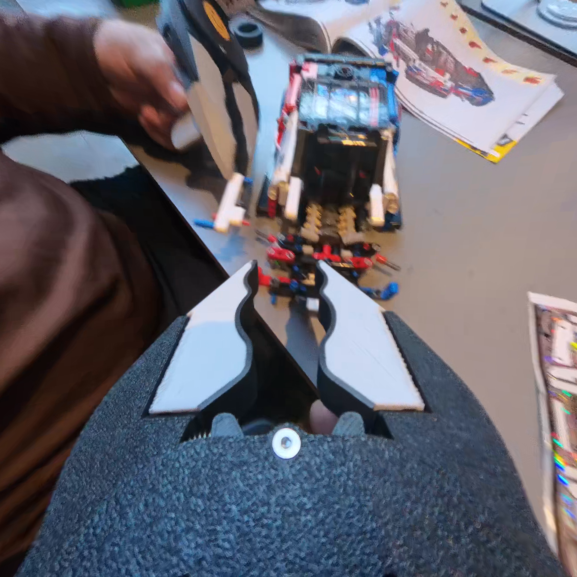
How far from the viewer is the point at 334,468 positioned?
48 millimetres

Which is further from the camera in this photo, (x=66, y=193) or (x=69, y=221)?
(x=66, y=193)

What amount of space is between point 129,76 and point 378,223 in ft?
0.810

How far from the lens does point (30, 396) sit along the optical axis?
17.4 cm

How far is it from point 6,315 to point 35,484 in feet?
0.468

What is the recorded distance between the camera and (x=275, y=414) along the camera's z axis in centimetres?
27.6

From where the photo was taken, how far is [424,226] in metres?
0.244

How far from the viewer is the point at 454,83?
32.8cm

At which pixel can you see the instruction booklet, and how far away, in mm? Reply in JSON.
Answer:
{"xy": [453, 93], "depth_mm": 321}

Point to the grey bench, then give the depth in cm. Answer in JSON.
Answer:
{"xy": [468, 249], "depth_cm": 23.4}

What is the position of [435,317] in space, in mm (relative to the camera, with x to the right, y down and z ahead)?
(126, 25, 209)

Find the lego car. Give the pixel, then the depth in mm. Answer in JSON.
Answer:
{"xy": [337, 140], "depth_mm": 166}

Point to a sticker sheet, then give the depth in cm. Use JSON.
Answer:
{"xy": [559, 406], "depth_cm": 18.1}

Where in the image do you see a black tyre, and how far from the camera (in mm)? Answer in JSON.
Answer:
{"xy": [248, 32], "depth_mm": 365}

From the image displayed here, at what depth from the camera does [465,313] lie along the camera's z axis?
0.210 metres

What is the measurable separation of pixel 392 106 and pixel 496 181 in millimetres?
151

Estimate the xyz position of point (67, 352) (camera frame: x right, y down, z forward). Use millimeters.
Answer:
(-176, 51, 192)

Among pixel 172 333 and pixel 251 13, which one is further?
pixel 251 13

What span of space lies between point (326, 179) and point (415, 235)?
115mm

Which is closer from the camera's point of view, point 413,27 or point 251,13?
point 413,27

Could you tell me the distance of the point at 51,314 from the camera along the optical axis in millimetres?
179

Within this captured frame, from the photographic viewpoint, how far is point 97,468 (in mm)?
51
